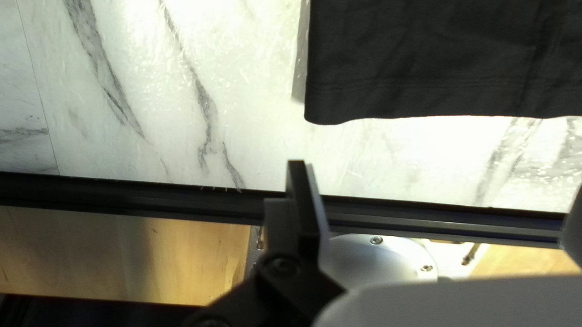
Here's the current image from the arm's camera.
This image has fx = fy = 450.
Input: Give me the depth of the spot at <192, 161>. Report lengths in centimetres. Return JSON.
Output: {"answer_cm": 30.7}
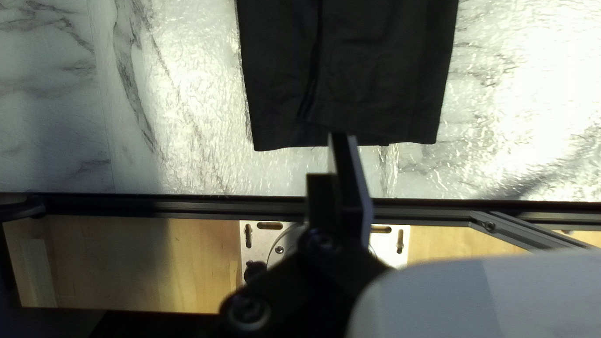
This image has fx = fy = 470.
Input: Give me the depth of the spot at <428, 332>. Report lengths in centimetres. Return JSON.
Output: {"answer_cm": 7.3}
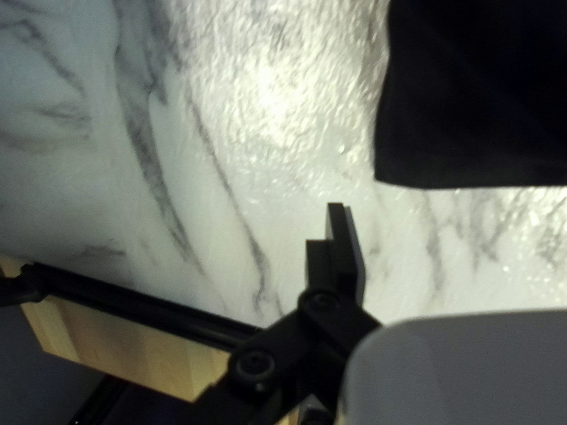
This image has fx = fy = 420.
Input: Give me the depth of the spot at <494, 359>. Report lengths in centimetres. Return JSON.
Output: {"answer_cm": 7.3}
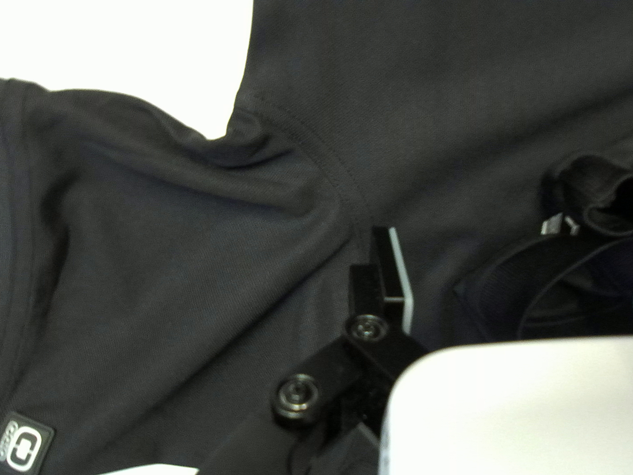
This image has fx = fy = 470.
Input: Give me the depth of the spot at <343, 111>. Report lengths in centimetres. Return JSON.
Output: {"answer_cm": 18.4}
